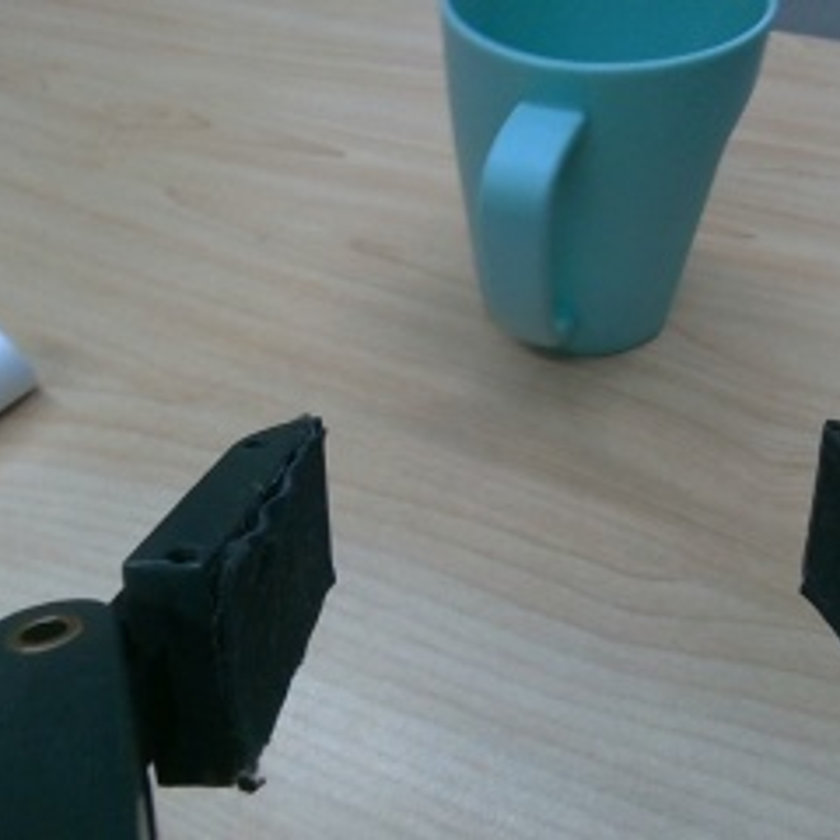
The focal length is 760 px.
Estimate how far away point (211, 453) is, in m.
0.228
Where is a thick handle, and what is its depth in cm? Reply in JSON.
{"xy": [533, 145], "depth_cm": 16.9}
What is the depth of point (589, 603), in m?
0.195
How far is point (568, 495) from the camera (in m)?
0.217
